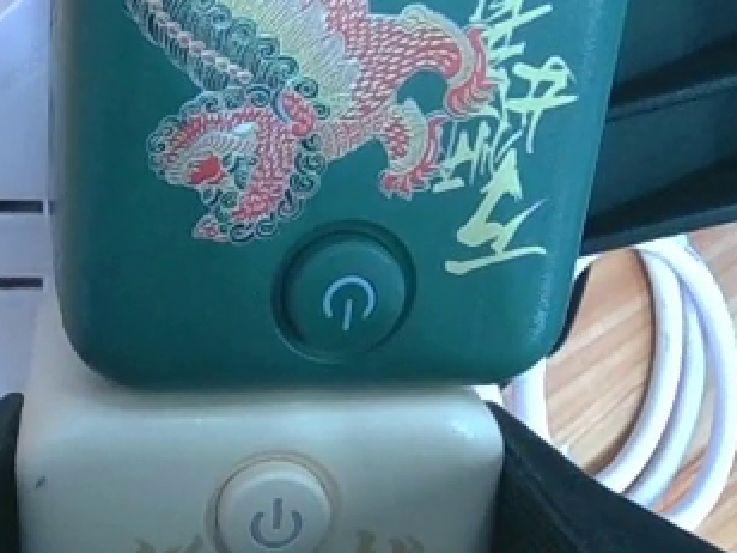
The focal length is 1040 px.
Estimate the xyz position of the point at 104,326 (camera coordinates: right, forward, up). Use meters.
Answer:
(-0.027, 0.102, -0.005)

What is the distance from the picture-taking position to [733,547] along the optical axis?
31.1cm

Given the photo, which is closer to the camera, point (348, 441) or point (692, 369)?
point (348, 441)

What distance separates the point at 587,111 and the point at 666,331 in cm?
20.4

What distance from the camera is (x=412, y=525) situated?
0.374 ft

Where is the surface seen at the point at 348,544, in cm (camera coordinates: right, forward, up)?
(-0.2, 11.3, -2.9)

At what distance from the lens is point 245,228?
0.332 ft

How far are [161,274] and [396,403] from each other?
0.096 feet

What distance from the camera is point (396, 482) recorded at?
11.2cm

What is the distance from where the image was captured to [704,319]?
0.306 metres

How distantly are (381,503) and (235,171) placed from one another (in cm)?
4.0

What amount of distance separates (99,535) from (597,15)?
0.073m

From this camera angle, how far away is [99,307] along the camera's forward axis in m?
0.102

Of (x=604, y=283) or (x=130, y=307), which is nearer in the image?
(x=130, y=307)

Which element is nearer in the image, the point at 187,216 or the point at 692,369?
the point at 187,216

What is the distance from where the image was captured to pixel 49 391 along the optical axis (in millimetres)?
110

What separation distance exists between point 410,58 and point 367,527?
0.050 metres

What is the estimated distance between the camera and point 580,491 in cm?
11.1

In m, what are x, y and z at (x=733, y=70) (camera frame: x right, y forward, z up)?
(0.055, 0.162, 0.031)

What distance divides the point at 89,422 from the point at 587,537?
5.1cm

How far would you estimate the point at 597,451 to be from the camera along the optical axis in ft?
0.922
